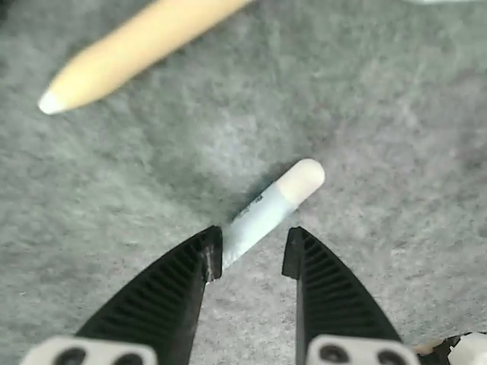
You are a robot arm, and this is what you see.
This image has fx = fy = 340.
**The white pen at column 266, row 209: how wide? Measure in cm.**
1.2 centimetres

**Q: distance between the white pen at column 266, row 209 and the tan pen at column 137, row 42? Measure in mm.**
64 millimetres

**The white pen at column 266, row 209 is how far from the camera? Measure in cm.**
11.7 centimetres

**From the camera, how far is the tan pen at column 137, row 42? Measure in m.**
0.081 metres

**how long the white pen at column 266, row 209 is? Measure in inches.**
1.8 inches

